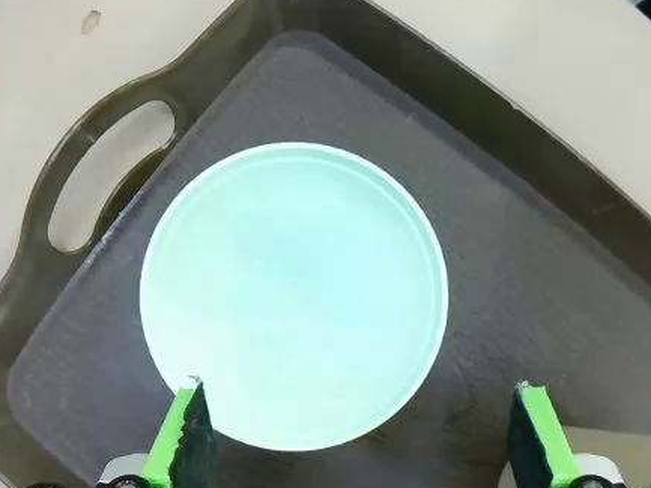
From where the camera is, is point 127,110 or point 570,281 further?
point 570,281

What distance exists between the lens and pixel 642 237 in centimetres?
25.0

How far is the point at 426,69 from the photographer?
252 millimetres

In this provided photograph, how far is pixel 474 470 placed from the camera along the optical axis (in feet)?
0.78

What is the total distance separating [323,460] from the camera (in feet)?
0.77

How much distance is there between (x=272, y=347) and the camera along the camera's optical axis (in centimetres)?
20.6

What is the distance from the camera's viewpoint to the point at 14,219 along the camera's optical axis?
24.1 cm

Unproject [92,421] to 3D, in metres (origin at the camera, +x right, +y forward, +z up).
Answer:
(-0.108, 0.228, -0.081)

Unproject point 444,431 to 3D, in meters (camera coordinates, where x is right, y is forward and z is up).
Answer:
(0.055, 0.240, -0.088)

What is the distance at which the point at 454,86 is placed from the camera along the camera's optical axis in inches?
9.90

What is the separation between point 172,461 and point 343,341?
0.11 metres

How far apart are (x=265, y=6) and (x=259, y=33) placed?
0.01 meters

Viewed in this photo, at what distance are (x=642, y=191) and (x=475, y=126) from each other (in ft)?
0.36

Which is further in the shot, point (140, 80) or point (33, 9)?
point (33, 9)

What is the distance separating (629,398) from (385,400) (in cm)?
15.5

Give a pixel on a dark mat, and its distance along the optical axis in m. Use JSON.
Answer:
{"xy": [528, 247], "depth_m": 0.258}

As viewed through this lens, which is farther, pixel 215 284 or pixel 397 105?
pixel 397 105

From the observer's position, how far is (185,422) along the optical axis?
11.6cm
